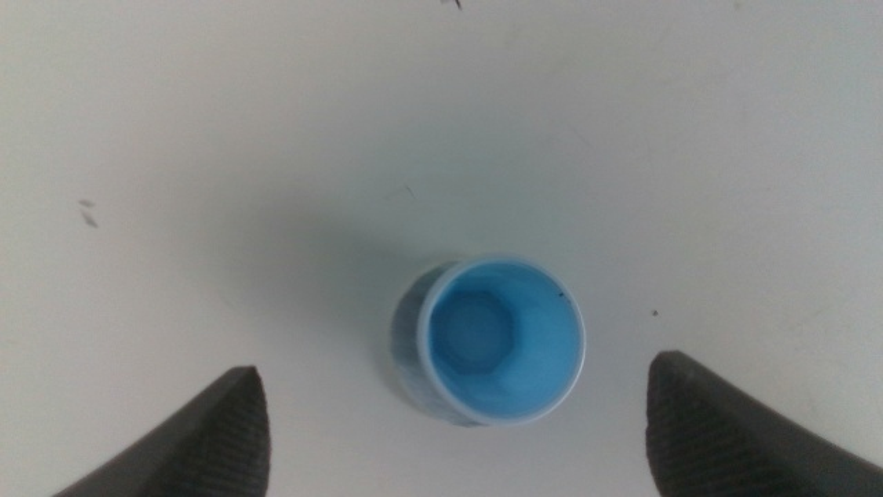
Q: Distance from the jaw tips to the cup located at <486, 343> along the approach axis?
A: 19.1 cm
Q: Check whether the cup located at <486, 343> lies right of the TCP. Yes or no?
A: Yes
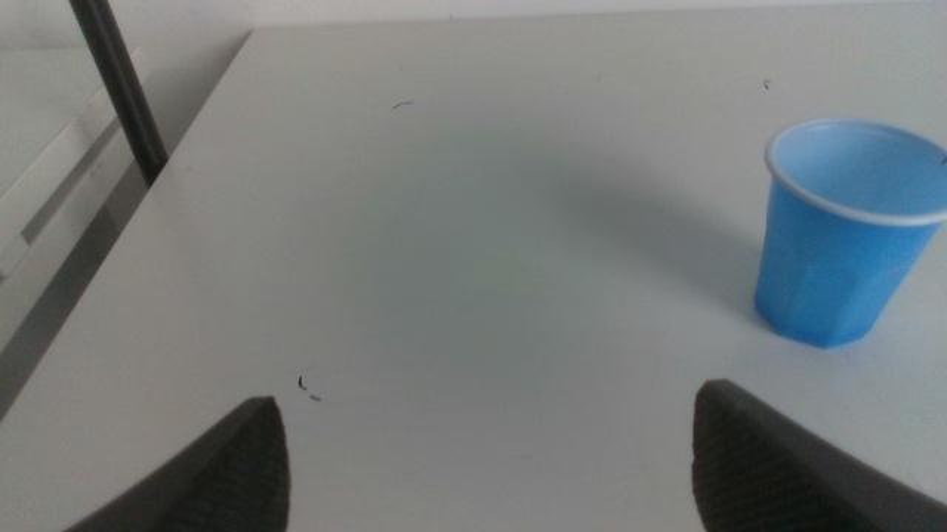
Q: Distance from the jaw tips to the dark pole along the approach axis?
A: 30.9 cm
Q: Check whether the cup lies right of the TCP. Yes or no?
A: Yes
